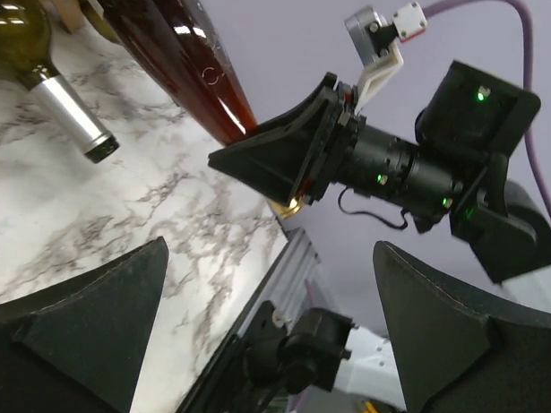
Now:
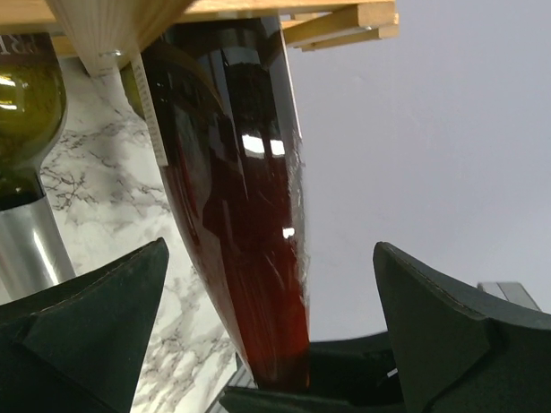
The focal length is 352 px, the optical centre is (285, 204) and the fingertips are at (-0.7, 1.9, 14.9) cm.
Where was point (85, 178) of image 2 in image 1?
[99, 104]
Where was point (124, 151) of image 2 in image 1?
[119, 82]
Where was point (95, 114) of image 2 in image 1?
[87, 59]
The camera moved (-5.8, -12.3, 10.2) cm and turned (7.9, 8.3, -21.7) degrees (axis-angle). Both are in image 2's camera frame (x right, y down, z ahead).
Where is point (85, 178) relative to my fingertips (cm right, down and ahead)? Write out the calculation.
Match in image 1: (99, 104)
Lens distortion: small
Corrected for the turn = (99, 104) rotated by (-7.9, -8.3, 21.7) degrees = (84, 75)
Disparity in y = 75 - 178 = -103 px
Pixels from centre = 75 - 204 = -129 px
Depth = (focal length × move down - pixels from centre × move ahead) / disparity = (352 × (-12.3) - (-129) × 10.2) / (-103) = (-4329.6 - (-1315.8)) / (-103) = -3013.8 / (-103) = 29.3 cm
Right of the camera = (x - centre x) × depth / focal length = (85 - 285) × 29.3 / 352 = -16.6 cm
Down from the camera = (y - centre y) × depth / focal length = (178 - 204) × 29.3 / 352 = -2.2 cm
From the fingertips = (right, down, depth) - fingertips = (-16.6, -2.2, 29.3) - (-0.7, 1.9, 14.9) = (-15.9, -4.1, 14.4) cm
Is that point where the fingertips would close? no
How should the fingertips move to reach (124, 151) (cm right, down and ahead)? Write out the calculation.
Match in image 1: (119, 82)
Lens distortion: small
Corrected for the turn = (119, 82) rotated by (-7.9, -8.3, 21.7) degrees = (114, 64)
Disparity in y = 64 - 151 = -87 px
Pixels from centre = 64 - 204 = -140 px
Depth = (focal length × move down - pixels from centre × move ahead) / disparity = (352 × (-12.3) - (-140) × 10.2) / (-87) = (-4329.6 - (-1428)) / (-87) = -2901.6 / (-87) = 33.4 cm
Right of the camera = (x - centre x) × depth / focal length = (124 - 285) × 33.4 / 352 = -15.3 cm
Down from the camera = (y - centre y) × depth / focal length = (151 - 204) × 33.4 / 352 = -5.0 cm
From the fingertips = (right, down, depth) - fingertips = (-15.3, -5.0, 33.4) - (-0.7, 1.9, 14.9) = (-14.6, -6.9, 18.5) cm
Is that point where the fingertips would close? no
